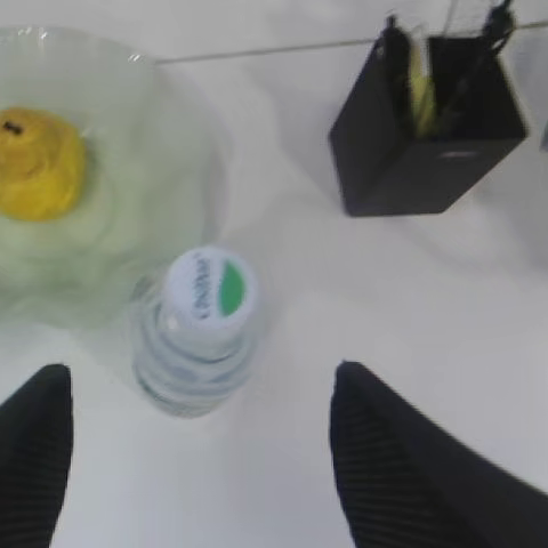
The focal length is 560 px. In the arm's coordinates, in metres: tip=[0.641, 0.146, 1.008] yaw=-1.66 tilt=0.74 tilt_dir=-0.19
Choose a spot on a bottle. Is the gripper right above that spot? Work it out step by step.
Bottle: pixel (193, 313)
Spot straight below the gripper: (159, 449)
Offset right in the image ~ 0.003 m
Offset up in the image ~ 0.036 m
Image right, in the arm's axes = (cos(yaw), sin(yaw)) = (cos(-1.66), sin(-1.66)) = (-0.089, -0.996)
Image up, in the arm's axes = (-sin(yaw), cos(yaw)) = (0.996, -0.089)
Move = offset right * image right + offset up * image up = 0.003 * (-0.089, -0.996) + 0.036 * (0.996, -0.089) = (0.036, -0.006) m
New position = tip + move = (0.641, 0.146) + (0.036, -0.006) = (0.677, 0.140) m
Distance to move = sqrt(0.036**2 + (-0.006)**2) = 0.036 m
Lined up (within 0.02 m)? 0.036 >= 0.02, so no
